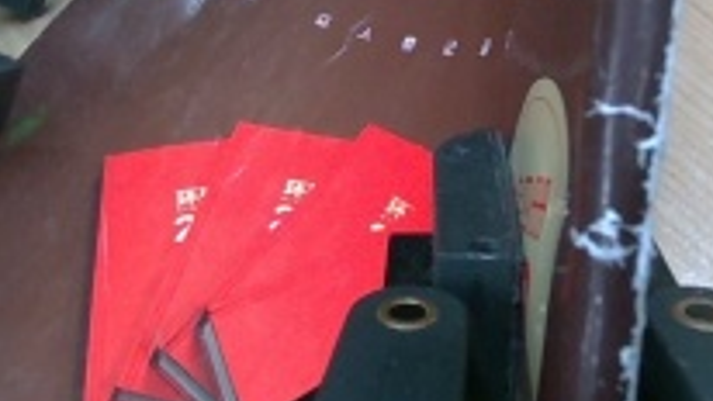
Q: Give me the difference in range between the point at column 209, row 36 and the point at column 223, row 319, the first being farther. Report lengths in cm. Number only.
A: 5.0
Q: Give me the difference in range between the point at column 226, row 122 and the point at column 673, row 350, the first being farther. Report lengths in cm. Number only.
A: 10.8
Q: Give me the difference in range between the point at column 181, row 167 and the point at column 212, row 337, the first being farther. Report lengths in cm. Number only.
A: 3.4
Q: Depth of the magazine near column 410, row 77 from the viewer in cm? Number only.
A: 16.1
